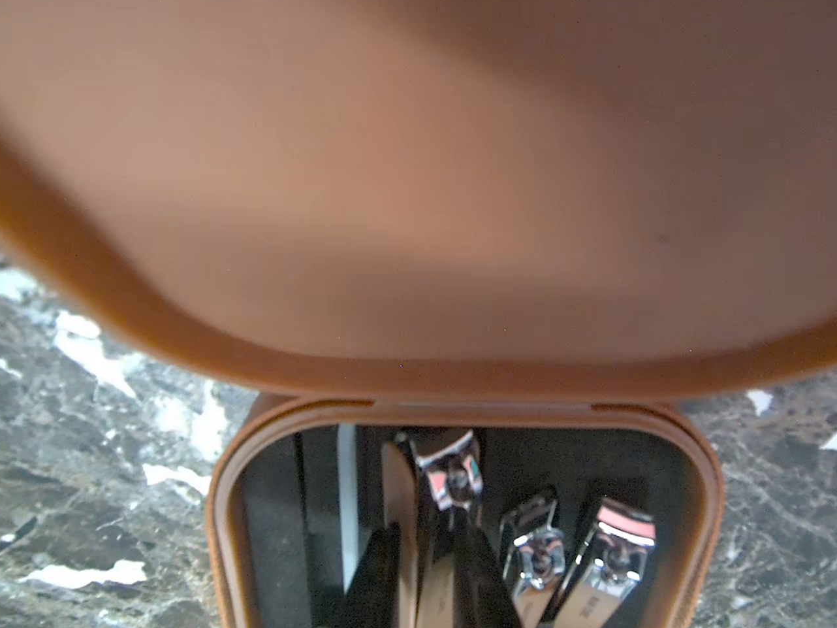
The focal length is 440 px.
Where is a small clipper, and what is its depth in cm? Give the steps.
Position in the image: (606, 574)
Opposite edges: (572, 562), (634, 587)
Span in the image = sqrt((634 - 572)^2 + (587 - 562)^2) = 67 px
Real span ≈ 1.5 cm
Distance from the camera = focal length * real span / span in the image = 440 * 1.5 / 67 = 9.9 cm
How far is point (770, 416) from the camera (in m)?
0.111
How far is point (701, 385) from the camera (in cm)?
9.7
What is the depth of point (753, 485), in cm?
11.9
